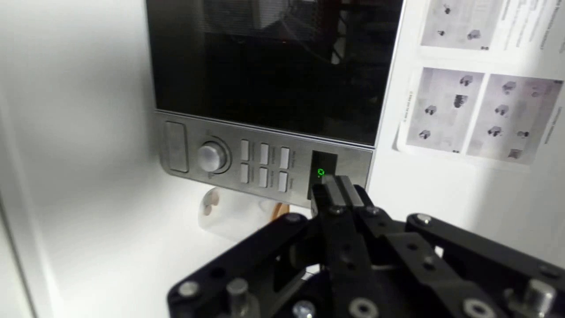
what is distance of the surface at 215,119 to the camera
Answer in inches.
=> 12.7 in
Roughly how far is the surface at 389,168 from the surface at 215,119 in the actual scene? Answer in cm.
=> 51.2 cm
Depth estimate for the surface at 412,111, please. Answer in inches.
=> 26.3 in
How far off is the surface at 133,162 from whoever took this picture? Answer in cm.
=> 37.1 cm
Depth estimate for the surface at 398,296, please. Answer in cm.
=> 9.0 cm
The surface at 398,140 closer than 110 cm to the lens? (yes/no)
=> yes
